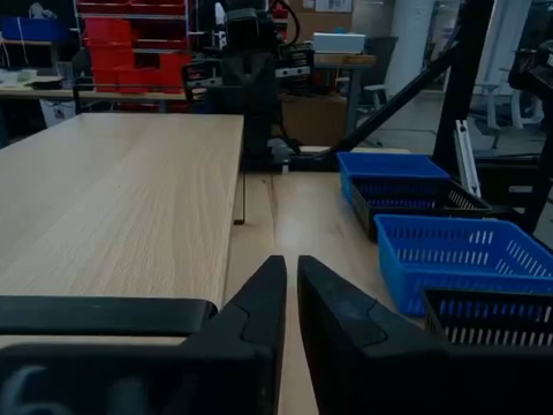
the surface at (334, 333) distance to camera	0.074 m
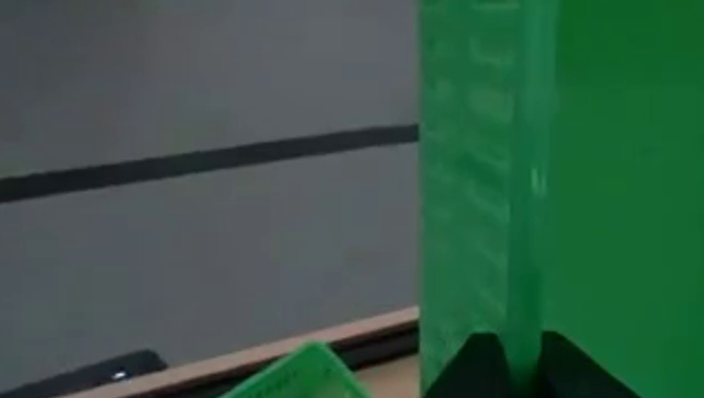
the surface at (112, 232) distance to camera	1.666 m
